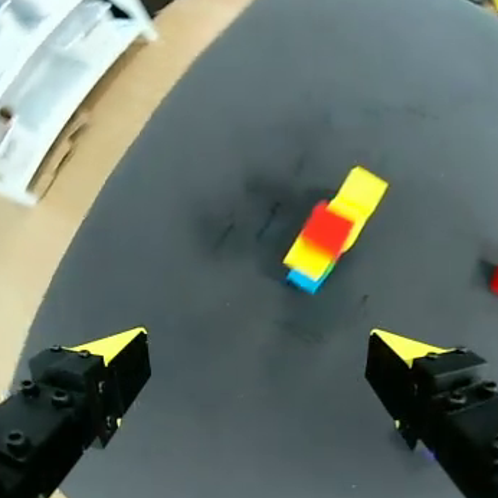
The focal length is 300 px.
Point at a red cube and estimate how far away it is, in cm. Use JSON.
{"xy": [327, 231], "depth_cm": 20.0}
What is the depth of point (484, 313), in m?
0.266
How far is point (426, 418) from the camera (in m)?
0.060
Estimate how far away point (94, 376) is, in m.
0.067
